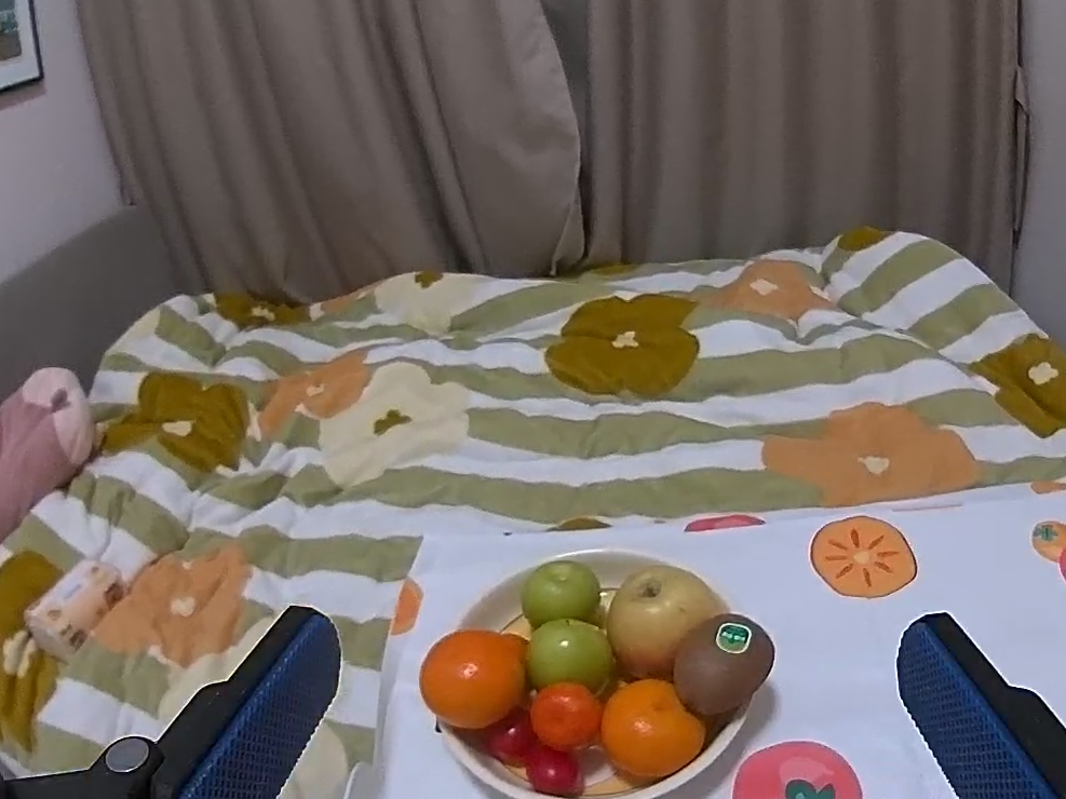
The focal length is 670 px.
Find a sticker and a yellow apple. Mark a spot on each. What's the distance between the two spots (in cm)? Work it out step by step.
Sticker: pixel (734, 637), depth ≈ 34.3 cm
Yellow apple: pixel (660, 623), depth ≈ 37.0 cm
Offset across the image ≈ 3.9 cm
Depth offset = 37.0 − 34.3 = 2.7 cm
Total distance = √(offset across the image² + depth offset²) = √(3.9² + 2.7²) = 4.7 cm
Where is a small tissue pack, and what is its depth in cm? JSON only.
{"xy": [77, 607], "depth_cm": 61.5}
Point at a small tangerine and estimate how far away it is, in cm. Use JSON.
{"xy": [568, 715], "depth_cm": 33.2}
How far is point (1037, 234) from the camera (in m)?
1.264
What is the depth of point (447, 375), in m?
1.077
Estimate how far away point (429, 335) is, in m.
1.245
